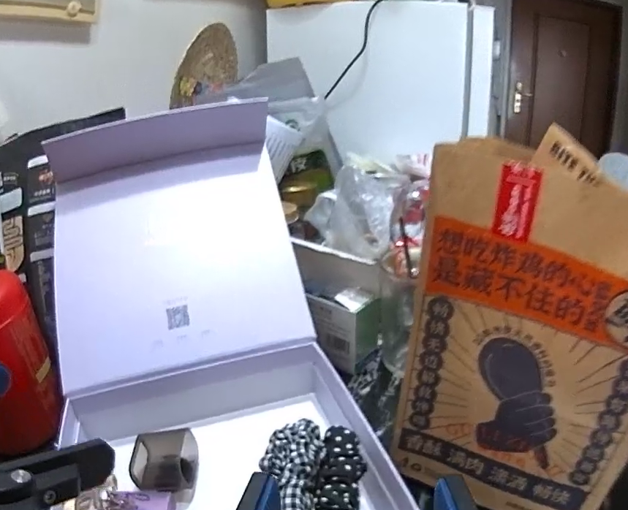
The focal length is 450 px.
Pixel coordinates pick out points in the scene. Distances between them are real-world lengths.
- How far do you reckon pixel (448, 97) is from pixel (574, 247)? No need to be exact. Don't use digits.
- eight hundred eighteen millimetres
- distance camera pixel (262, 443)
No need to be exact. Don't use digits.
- three hundred thirty-nine millimetres
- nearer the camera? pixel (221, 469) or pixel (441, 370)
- pixel (441, 370)
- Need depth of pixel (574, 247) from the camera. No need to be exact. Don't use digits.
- one hundred ninety-two millimetres
